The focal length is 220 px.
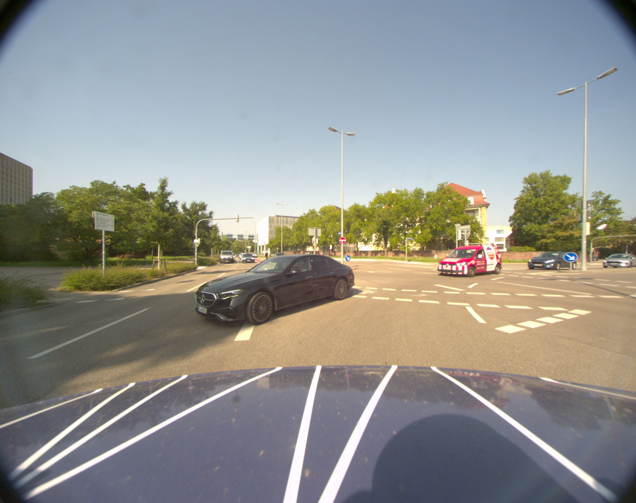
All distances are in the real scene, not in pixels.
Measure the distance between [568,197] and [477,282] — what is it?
212ft

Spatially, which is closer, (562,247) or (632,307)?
(632,307)

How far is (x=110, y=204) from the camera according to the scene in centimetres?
1955

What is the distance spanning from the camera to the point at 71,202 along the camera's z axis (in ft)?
65.1

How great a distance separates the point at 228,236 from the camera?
228ft

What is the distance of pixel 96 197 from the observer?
19707 mm

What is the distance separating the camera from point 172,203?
15.7 metres

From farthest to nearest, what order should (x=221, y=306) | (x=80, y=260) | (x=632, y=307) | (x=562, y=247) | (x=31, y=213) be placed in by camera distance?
(x=562, y=247)
(x=80, y=260)
(x=31, y=213)
(x=632, y=307)
(x=221, y=306)

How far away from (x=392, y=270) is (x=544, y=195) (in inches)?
2657

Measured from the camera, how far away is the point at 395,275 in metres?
14.3

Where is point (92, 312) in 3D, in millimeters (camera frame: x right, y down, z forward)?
(-6711, 1738, 6606)

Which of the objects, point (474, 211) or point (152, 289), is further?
point (474, 211)

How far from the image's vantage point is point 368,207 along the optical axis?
67.3 m

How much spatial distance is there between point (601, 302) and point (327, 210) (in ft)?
236

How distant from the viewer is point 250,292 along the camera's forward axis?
15.2ft

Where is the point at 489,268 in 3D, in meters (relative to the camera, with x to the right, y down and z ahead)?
(9.69, 0.81, 12.72)

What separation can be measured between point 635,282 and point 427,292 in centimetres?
1073

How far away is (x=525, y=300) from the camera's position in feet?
23.6

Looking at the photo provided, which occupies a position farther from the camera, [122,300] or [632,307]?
[122,300]

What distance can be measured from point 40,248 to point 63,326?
2804 centimetres

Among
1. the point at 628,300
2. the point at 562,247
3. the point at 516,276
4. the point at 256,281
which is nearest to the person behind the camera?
the point at 256,281

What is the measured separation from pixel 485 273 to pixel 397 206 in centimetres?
4752

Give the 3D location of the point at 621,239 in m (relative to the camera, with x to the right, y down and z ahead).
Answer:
(106.82, -5.23, 78.82)
